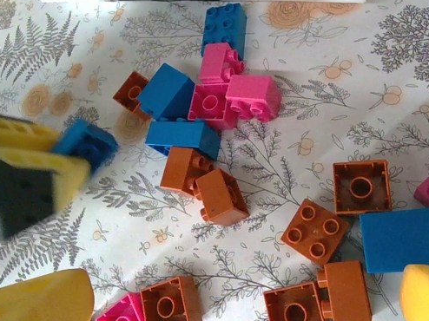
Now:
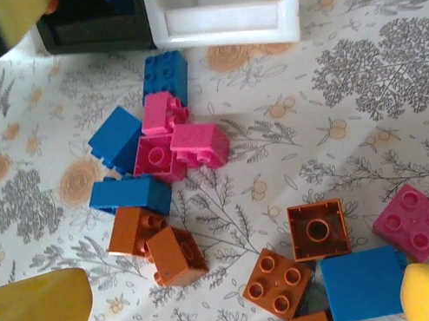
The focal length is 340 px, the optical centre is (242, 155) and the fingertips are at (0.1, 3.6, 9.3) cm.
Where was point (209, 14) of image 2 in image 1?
out of view
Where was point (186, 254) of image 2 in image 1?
[231, 196]
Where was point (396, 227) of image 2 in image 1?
out of view
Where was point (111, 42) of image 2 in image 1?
out of view
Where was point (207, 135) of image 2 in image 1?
[263, 88]
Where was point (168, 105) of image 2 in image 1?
[225, 56]
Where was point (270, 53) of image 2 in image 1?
[331, 13]
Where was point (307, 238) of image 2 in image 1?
[350, 193]
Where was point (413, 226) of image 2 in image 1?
out of view
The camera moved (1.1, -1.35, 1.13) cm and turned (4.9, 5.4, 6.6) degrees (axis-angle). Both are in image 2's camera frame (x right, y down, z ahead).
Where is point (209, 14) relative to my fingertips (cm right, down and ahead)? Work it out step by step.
Match in image 1: out of view, so can't triangulate
Depth by eye ~ 25.4 cm
Right of the camera = (x - centre x) * depth / focal length = (209 - 242) * 25.4 / 340 = -2.5 cm
Down from the camera = (y - centre y) * depth / focal length = (14 - 155) * 25.4 / 340 = -10.5 cm
From the fingertips = (right, down, depth) - fingertips = (-2.5, -10.5, 25.4) - (0.1, 3.6, 9.3) = (-2.6, -14.1, 16.1) cm
If I closed now, would that point be between the fingertips? no
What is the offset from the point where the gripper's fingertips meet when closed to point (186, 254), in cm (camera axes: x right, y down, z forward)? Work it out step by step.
Match in image 1: (231, 196)
Lens distortion: small
Without the rotation = (231, 196) rotated by (-4.9, -5.4, -6.6) degrees = (205, 229)
Disparity in y = 229 - 254 = -25 px
Pixels from centre = 229 - 155 = 74 px
Depth = (focal length * move down - pixels from centre * move ahead) / disparity = (340 * (-1.35) - 74 * 1.13) / (-25) = (-459 - 83.62) / (-25) = -542.62 / (-25) = 21.7 cm
Right of the camera = (x - centre x) * depth / focal length = (186 - 242) * 21.7 / 340 = -3.6 cm
Down from the camera = (y - centre y) * depth / focal length = (254 - 155) * 21.7 / 340 = 6.3 cm
From the fingertips = (right, down, depth) - fingertips = (-3.6, 6.3, 21.7) - (0.1, 3.6, 9.3) = (-3.7, 2.7, 12.4) cm
If I closed now, would that point be between the fingertips? no
